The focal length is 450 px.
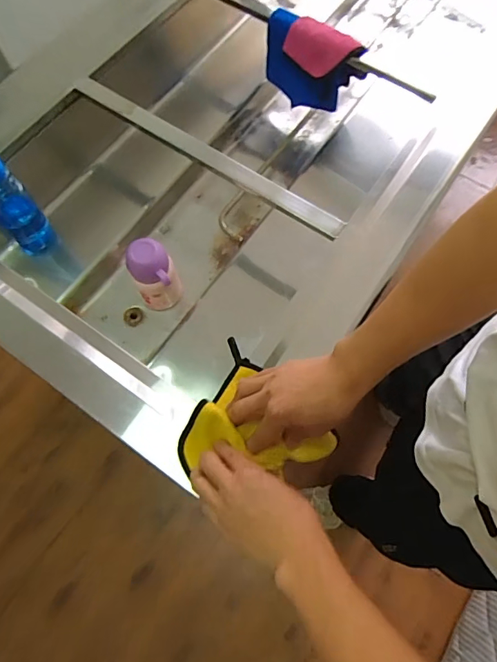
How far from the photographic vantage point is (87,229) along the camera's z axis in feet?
3.416

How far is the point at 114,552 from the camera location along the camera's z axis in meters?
1.233

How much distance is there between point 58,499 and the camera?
1316 millimetres

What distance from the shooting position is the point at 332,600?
1.168 feet

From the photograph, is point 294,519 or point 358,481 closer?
point 294,519

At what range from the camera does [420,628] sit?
46.51 inches

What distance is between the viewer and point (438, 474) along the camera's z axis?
1.508 feet

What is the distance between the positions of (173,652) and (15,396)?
2.739ft

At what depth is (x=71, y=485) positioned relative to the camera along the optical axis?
1310 mm

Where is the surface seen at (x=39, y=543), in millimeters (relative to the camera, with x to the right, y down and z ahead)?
(-586, 594, 1294)

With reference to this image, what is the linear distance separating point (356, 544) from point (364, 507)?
0.680 feet

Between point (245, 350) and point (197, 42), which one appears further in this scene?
point (197, 42)

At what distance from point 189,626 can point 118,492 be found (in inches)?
15.59

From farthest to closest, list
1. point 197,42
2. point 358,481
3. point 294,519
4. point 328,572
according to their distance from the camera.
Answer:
point 358,481
point 197,42
point 294,519
point 328,572

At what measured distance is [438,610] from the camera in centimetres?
119.0

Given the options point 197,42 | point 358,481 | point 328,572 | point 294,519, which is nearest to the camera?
point 328,572

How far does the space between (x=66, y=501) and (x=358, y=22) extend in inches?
60.25

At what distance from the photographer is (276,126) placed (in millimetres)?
1033

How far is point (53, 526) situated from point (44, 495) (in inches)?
3.63

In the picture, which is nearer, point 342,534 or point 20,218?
point 20,218

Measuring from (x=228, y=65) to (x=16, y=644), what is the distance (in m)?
1.585

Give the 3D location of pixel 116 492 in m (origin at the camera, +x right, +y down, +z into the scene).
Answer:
(-0.360, 0.442, 1.255)

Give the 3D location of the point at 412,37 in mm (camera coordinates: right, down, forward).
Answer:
(418, -751, 1108)
